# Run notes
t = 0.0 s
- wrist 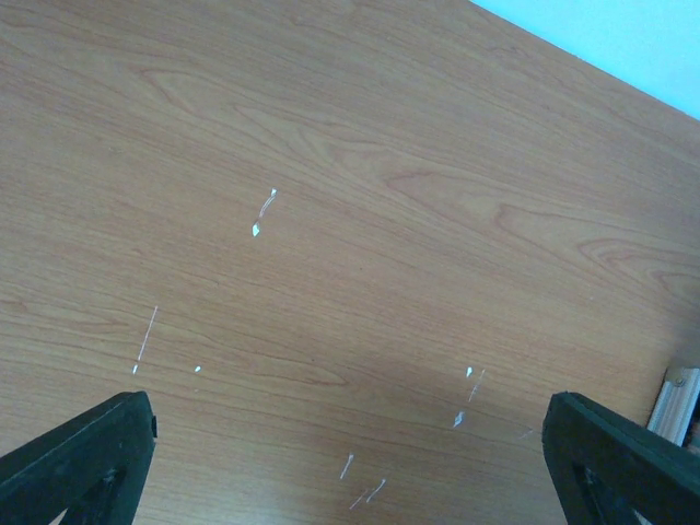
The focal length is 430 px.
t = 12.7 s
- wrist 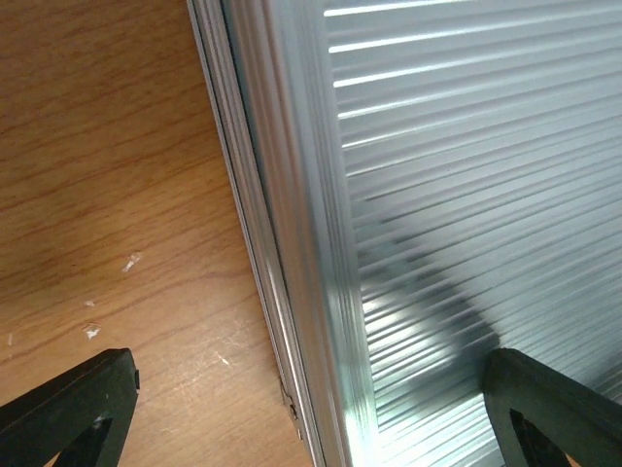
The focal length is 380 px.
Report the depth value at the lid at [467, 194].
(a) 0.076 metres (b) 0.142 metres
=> (a)
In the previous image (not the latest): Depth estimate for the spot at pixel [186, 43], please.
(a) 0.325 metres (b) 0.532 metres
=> (a)
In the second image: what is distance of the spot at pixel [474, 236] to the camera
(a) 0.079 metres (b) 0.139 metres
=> (a)
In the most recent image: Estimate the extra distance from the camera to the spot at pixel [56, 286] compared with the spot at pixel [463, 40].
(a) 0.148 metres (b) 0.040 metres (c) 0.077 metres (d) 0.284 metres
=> (b)
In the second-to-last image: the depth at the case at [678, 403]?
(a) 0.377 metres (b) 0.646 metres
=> (a)
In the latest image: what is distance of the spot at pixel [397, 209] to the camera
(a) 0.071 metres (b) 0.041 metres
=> (a)
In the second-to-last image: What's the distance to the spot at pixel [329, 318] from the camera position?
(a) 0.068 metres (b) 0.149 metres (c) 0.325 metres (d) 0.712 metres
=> (c)
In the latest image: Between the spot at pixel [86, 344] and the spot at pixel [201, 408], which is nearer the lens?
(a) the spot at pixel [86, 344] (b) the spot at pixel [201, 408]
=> (a)
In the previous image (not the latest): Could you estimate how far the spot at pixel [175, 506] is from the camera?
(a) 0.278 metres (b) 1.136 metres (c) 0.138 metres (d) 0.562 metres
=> (a)
